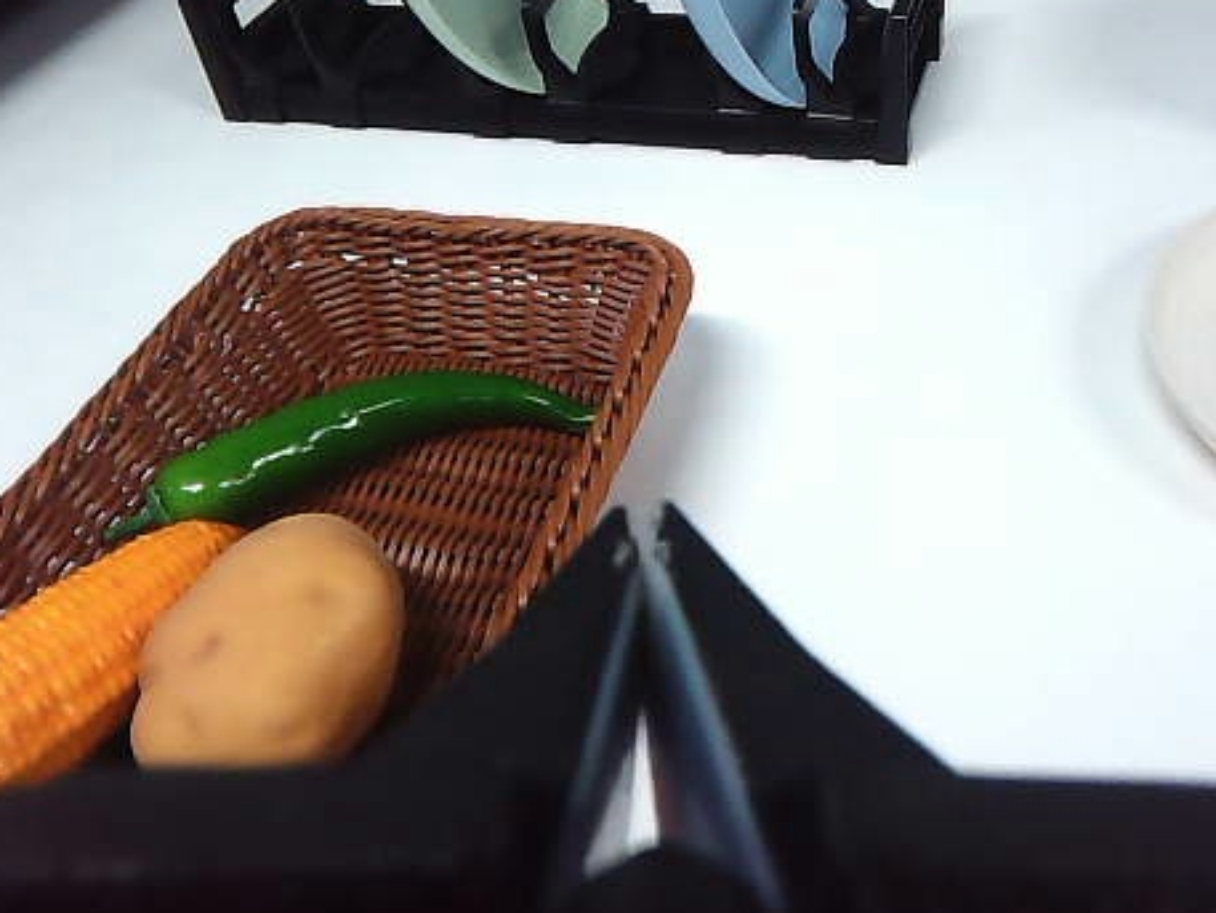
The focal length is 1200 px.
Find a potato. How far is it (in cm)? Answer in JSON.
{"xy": [270, 664], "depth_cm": 32.5}
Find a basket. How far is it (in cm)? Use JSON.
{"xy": [323, 299], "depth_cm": 50.6}
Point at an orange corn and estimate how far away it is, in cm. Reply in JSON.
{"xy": [27, 696], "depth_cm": 32.6}
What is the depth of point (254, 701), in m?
0.320
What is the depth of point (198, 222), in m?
0.643
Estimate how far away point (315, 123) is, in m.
0.712
